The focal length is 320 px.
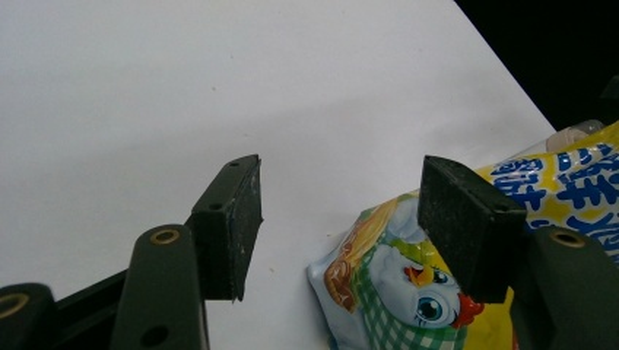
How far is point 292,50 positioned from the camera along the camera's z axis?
297mm

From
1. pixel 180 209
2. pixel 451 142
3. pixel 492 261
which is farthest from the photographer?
pixel 451 142

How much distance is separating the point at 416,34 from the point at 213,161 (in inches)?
14.16

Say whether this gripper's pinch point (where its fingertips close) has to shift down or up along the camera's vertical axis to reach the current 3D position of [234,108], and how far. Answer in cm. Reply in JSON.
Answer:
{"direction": "up", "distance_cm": 5.1}

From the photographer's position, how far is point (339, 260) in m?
0.181

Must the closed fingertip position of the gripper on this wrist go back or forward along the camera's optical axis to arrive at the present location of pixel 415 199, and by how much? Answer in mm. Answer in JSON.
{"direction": "forward", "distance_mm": 59}

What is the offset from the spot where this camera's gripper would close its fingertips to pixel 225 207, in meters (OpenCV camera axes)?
(-0.029, 0.006, -0.038)

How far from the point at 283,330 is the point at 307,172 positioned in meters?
0.109

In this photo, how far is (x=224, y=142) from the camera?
0.218 m

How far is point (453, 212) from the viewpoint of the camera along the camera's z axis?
0.086 m

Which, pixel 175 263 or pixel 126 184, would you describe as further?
pixel 126 184

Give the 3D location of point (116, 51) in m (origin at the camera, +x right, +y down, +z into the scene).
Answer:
(-0.130, -0.083, 0.211)

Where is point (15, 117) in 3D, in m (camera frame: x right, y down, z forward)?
(-0.155, -0.031, 0.166)

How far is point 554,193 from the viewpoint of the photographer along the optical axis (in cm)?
12.6

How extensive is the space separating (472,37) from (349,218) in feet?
1.491

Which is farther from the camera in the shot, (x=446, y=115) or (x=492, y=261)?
(x=446, y=115)

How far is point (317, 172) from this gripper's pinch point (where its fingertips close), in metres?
0.134

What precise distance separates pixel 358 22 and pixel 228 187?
0.356 m

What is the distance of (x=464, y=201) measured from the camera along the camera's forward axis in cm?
8.0

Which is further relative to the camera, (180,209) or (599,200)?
(180,209)

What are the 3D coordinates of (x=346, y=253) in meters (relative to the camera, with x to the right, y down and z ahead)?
(0.021, 0.044, 0.178)

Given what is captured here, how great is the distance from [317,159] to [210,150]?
82 mm

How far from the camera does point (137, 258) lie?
63 mm

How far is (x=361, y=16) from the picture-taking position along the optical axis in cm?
38.6

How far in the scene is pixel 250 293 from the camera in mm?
181

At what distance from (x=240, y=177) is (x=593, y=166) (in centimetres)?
13.6

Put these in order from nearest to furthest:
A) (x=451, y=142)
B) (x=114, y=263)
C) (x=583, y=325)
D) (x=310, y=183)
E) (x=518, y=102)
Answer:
(x=583, y=325) → (x=114, y=263) → (x=310, y=183) → (x=451, y=142) → (x=518, y=102)
